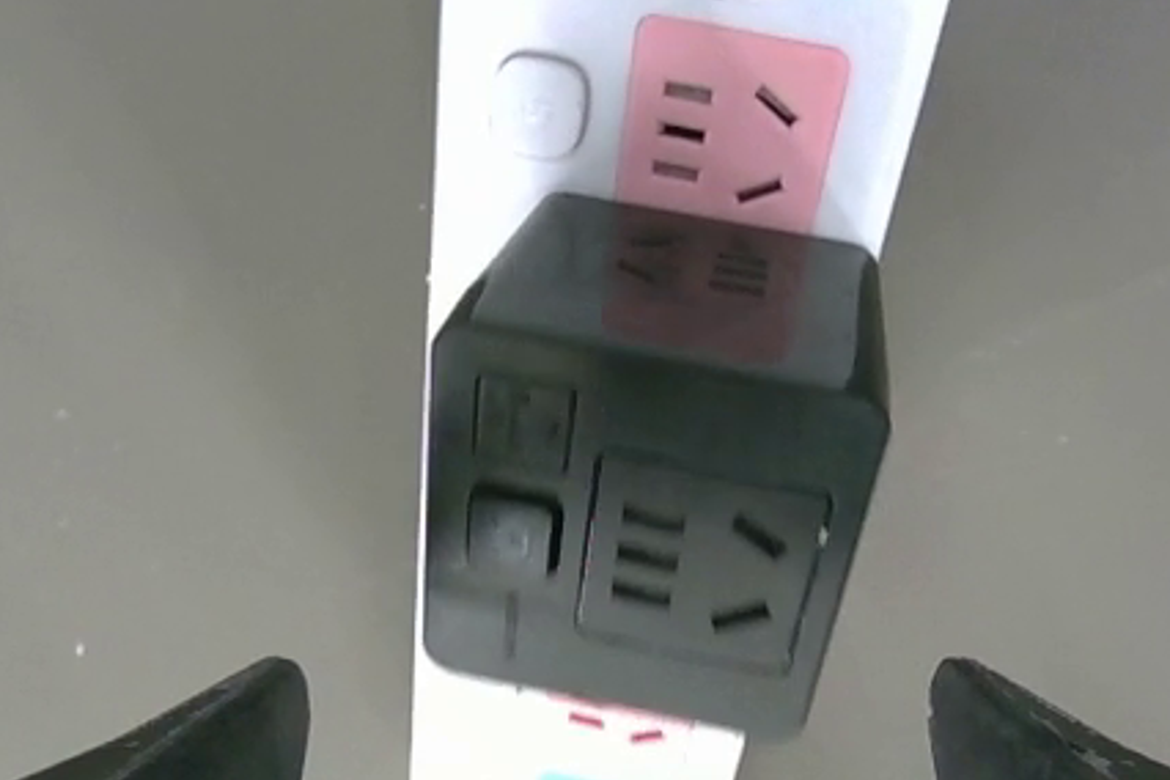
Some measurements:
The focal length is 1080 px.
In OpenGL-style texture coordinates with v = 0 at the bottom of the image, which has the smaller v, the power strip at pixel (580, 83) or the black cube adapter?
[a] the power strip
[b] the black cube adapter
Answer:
[b] the black cube adapter
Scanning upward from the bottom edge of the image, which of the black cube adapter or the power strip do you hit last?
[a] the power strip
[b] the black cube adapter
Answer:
[a] the power strip
